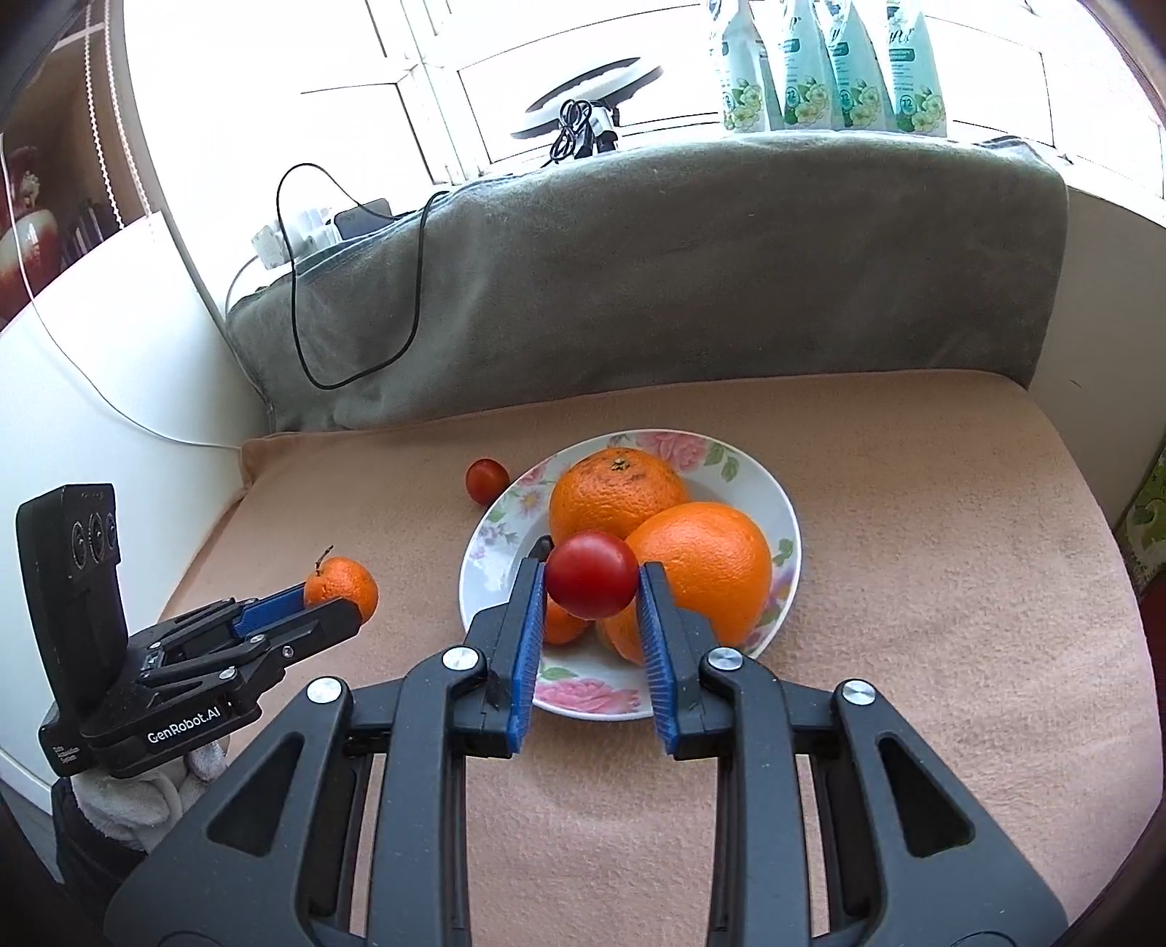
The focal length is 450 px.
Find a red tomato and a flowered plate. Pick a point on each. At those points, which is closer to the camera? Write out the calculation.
Red tomato: at (592, 574), depth ≈ 11.0 cm
Flowered plate: at (482, 554), depth ≈ 24.8 cm
Comparison: 11.0 < 24.8
Answer: red tomato
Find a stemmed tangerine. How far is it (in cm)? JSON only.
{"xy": [347, 580], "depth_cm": 17.4}
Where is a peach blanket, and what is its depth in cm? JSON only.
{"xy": [912, 569], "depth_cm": 18.6}
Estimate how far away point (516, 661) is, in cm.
8.0
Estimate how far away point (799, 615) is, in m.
0.193
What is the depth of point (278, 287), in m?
0.365
